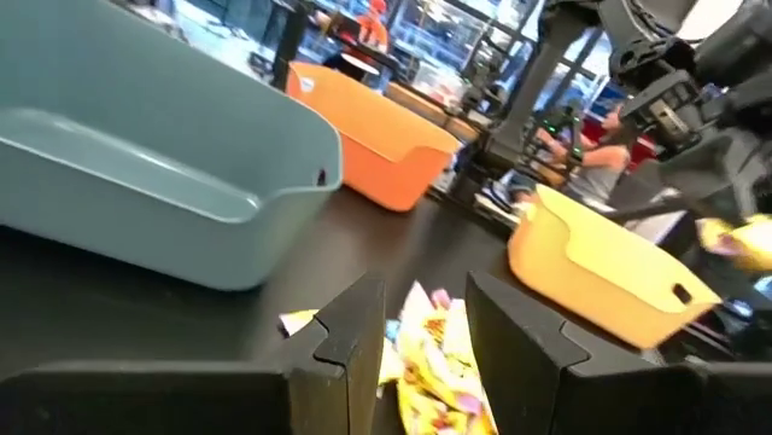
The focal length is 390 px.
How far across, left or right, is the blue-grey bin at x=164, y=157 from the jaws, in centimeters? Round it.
24 left

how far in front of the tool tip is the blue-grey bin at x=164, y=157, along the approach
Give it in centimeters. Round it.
30

